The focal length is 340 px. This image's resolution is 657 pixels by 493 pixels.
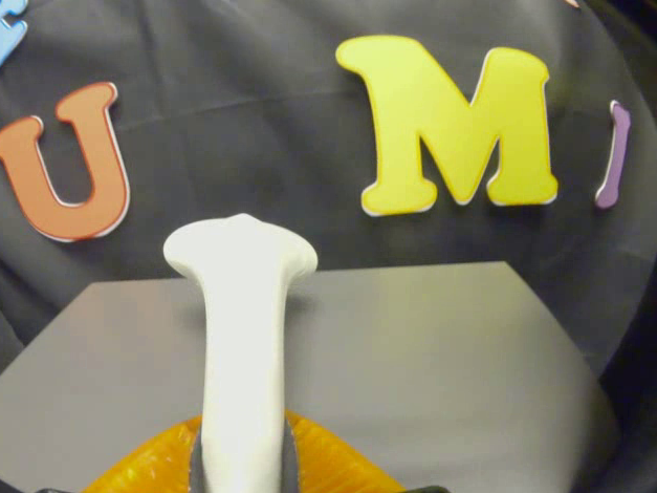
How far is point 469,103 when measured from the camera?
43.4cm

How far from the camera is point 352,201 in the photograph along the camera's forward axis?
20.02 inches

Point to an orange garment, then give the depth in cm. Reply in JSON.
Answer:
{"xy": [337, 466], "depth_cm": 8.9}

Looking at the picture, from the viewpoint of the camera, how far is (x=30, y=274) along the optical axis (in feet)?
1.490

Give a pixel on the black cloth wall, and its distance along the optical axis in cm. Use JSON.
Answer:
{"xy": [238, 78], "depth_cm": 40.9}

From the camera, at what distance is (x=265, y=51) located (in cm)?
39.6

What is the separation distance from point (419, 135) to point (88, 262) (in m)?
0.598

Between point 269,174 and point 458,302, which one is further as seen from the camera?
point 269,174

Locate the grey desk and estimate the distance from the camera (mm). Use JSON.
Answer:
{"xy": [459, 372], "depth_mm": 201}

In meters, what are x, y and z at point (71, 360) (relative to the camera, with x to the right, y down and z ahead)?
(-0.212, 0.108, 0.208)

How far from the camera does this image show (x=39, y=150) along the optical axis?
0.388 meters

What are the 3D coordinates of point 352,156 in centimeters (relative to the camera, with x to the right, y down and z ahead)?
(4.0, -14.9, 47.8)

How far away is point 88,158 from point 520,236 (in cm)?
74.3

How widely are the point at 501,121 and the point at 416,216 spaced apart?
239 millimetres

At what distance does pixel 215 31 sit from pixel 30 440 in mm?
570

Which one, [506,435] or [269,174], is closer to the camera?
[506,435]

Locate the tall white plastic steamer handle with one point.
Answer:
(243, 360)

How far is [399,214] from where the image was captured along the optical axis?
51.8cm

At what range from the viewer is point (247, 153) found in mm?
459

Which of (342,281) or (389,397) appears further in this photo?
(342,281)

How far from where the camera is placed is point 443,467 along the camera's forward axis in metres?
0.132
